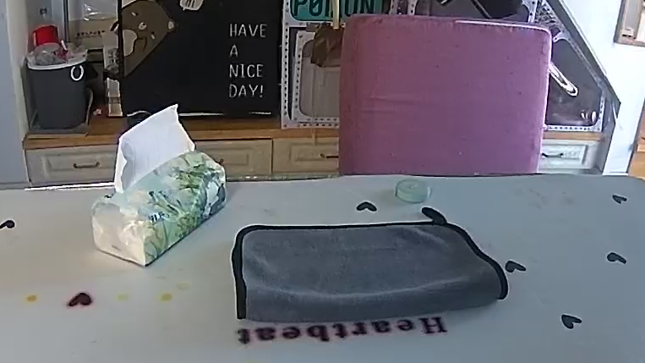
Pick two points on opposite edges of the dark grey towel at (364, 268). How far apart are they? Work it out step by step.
Physical span ≈ 29.0 cm
Edges: (236, 279), (490, 258)
Apparent span = √((490 - 236)² + (279 - 258)²) = 255 px
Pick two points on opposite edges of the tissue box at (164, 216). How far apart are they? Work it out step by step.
Physical span ≈ 8.8 cm
Edges: (142, 177), (178, 241)
Apparent span = √((178 - 142)² + (241 - 177)²) = 73 px
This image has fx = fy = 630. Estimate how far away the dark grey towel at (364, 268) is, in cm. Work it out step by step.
Depth = focal length · physical span / apparent span = 630 · 29.0 / 255 = 71.6 cm
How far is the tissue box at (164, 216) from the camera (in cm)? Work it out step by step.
Depth = focal length · physical span / apparent span = 630 · 8.8 / 73 = 75.9 cm
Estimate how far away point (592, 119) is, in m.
2.564
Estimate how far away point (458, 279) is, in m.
0.693
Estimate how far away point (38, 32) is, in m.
2.067
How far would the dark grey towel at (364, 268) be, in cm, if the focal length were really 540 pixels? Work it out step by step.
Depth = focal length · physical span / apparent span = 540 · 29.0 / 255 = 61.4 cm
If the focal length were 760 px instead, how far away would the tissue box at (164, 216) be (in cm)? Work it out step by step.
Depth = focal length · physical span / apparent span = 760 · 8.8 / 73 = 91.6 cm
